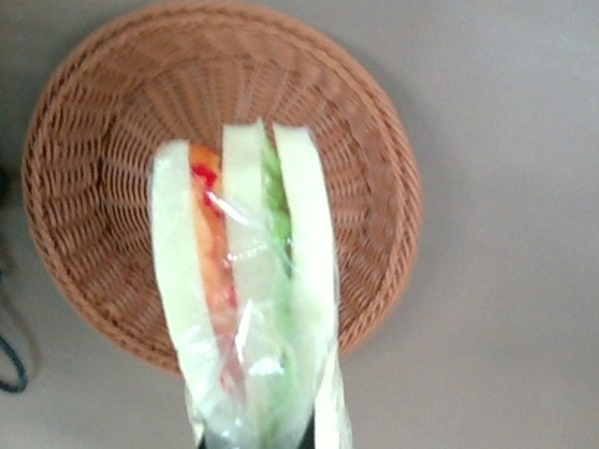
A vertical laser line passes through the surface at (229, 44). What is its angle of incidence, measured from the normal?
~55 deg
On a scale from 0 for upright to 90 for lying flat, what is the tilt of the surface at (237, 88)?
~88 deg
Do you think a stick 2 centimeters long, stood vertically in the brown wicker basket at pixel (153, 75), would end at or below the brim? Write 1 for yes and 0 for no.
1
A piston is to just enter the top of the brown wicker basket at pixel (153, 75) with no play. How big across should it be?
~26 centimeters
